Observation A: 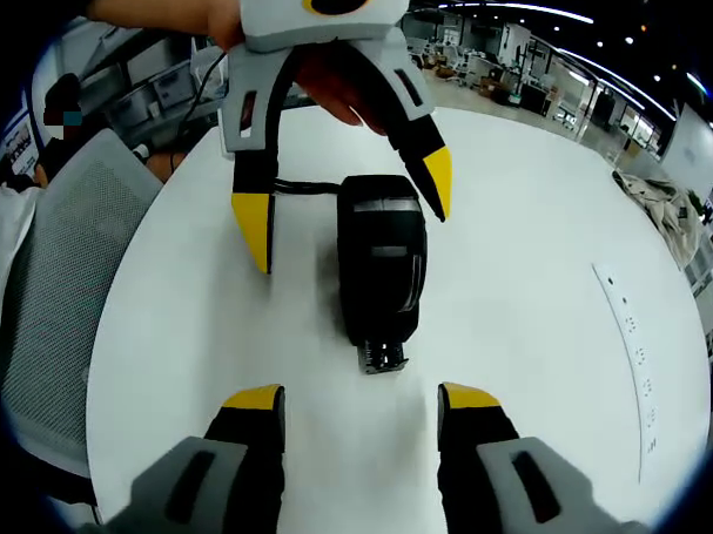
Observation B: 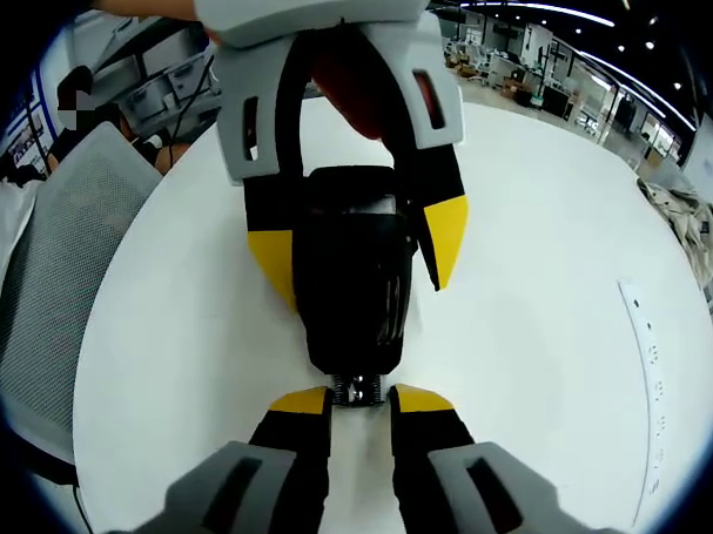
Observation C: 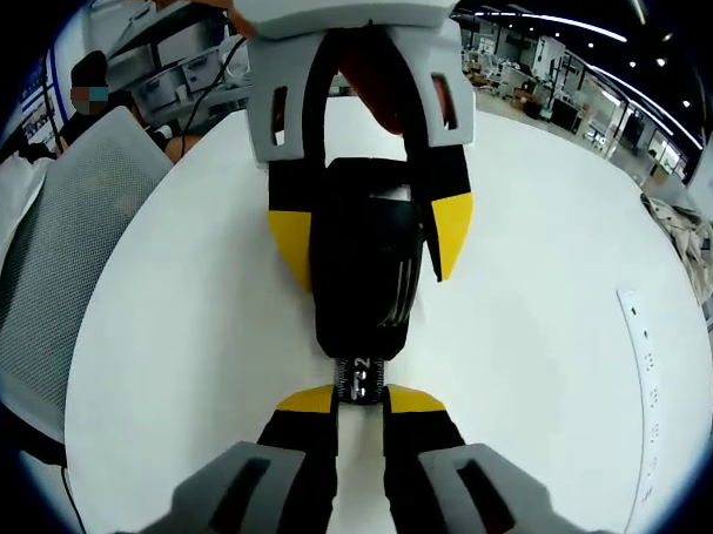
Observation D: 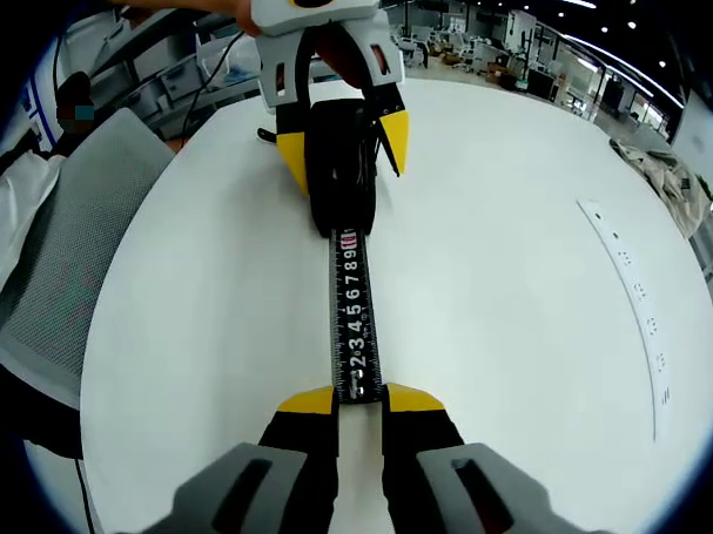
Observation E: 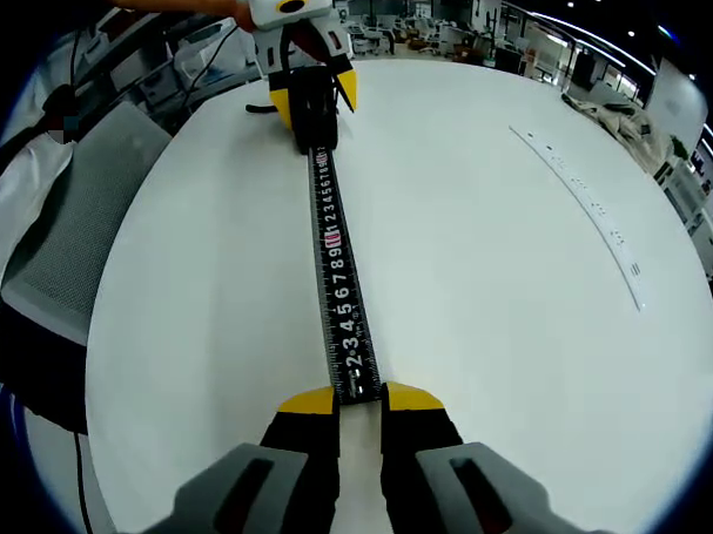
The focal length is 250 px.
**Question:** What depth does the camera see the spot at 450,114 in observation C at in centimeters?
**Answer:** 8.7 centimeters.

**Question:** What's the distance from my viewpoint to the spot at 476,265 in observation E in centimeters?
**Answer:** 16.0 centimeters.

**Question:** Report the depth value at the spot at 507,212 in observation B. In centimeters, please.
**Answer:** 20.1 centimeters.

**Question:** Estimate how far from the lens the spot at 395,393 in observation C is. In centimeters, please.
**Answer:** 9.5 centimeters.

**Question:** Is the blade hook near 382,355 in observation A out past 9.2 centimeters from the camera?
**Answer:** Yes.

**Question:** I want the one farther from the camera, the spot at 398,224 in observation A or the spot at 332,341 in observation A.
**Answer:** The spot at 332,341 in observation A.

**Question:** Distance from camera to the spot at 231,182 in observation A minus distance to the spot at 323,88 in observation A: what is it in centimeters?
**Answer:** 14.2 centimeters.

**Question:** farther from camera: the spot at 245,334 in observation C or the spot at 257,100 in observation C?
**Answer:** The spot at 245,334 in observation C.

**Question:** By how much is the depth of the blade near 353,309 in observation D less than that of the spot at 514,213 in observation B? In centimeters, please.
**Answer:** 6.5 centimeters.

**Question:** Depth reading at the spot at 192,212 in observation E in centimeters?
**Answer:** 21.2 centimeters.

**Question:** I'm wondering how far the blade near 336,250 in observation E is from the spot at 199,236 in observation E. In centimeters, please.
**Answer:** 13.8 centimeters.

